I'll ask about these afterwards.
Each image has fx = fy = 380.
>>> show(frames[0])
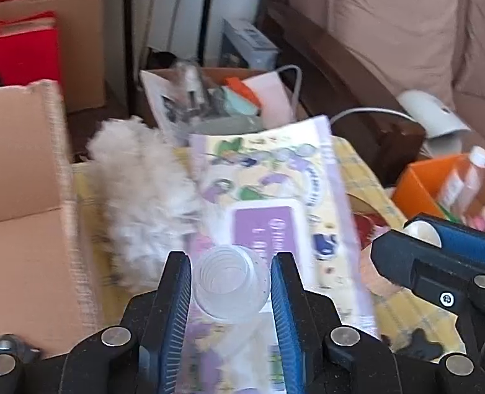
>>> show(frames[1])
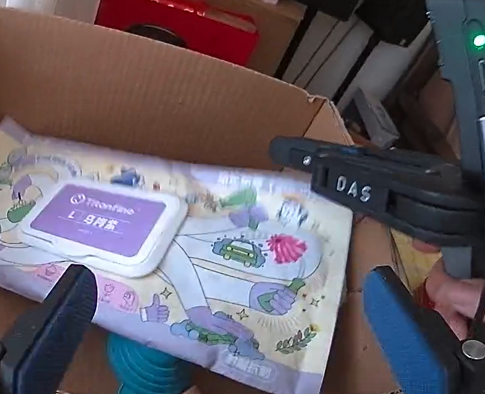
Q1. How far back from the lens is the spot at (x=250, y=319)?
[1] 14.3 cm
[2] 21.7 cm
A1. 2

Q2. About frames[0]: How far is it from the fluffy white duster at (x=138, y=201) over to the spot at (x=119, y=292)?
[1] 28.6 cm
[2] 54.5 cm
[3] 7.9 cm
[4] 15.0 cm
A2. 3

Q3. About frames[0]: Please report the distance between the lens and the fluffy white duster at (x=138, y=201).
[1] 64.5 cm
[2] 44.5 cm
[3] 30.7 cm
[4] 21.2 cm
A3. 3

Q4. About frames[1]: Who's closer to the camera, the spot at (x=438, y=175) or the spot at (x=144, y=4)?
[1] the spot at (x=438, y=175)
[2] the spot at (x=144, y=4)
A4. 1

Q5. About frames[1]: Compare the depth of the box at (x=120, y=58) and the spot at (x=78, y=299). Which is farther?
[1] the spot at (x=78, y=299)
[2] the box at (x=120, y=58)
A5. 2

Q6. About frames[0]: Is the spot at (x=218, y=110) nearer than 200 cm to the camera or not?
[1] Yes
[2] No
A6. 1

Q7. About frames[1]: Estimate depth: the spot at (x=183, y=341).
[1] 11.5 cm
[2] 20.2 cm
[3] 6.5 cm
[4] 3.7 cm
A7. 2

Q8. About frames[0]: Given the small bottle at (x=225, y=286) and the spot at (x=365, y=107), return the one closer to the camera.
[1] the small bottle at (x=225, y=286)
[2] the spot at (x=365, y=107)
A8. 1

